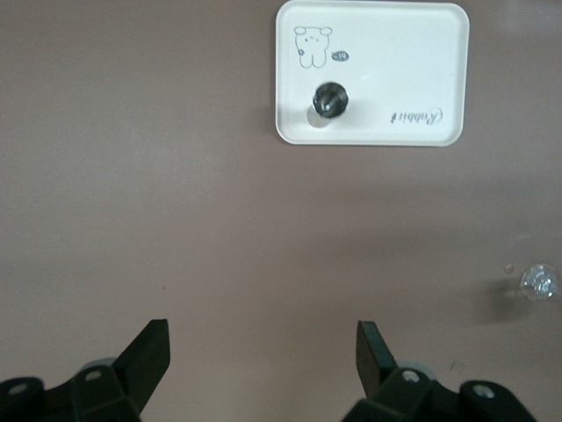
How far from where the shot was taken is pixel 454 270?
0.597m

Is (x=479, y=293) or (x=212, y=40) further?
(x=479, y=293)

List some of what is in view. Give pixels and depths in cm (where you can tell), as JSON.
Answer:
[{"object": "glass", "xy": [538, 282]}, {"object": "tray", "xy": [412, 62], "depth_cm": 55.1}]

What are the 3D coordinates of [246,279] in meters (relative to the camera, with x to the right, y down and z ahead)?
(-0.064, 0.110, 0.584)

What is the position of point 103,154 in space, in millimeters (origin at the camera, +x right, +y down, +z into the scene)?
(-294, -99, 551)

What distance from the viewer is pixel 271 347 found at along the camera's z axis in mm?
601

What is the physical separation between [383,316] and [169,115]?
49.9cm

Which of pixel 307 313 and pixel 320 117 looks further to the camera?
pixel 307 313

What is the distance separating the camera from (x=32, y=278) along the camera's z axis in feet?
1.871

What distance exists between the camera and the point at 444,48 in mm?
550

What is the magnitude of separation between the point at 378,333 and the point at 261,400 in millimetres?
562

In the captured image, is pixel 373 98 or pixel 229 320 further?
pixel 229 320

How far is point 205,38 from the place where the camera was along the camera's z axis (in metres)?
0.536

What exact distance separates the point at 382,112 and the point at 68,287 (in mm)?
605

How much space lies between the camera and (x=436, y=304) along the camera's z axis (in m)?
0.603

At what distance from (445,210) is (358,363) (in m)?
0.504

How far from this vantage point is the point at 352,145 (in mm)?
564

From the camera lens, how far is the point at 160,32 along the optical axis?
1.747 ft
